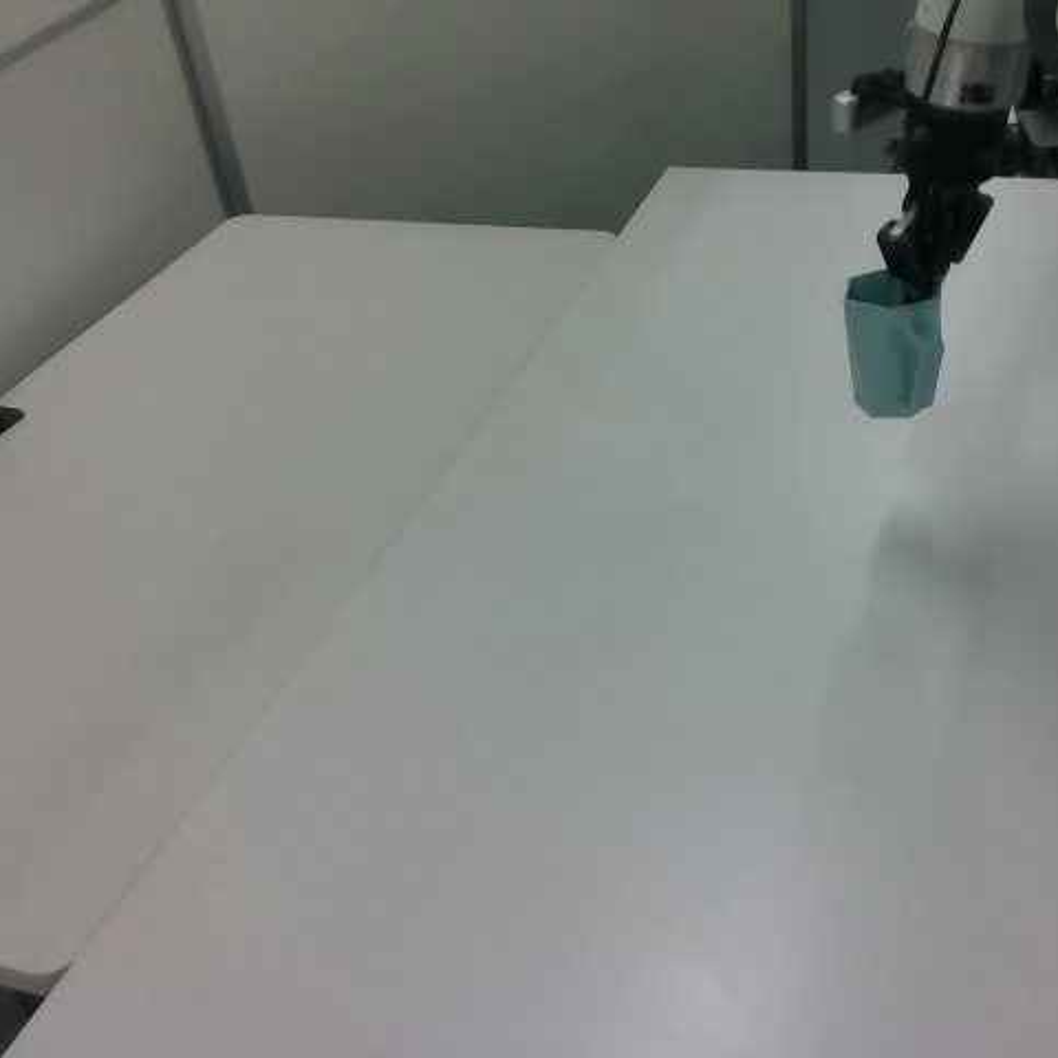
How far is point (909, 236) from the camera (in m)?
1.029
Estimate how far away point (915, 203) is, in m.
1.035
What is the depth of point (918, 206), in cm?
103.0
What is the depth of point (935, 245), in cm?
106.2
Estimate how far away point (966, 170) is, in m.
1.009
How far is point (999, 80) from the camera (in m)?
0.963
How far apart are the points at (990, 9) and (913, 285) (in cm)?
23.1
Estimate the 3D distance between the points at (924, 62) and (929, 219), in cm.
12.0
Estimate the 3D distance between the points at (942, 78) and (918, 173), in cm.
7.7
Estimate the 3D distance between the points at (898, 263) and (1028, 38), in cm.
19.3
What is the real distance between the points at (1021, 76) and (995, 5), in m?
0.062
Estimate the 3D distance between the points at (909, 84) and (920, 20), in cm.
4.6
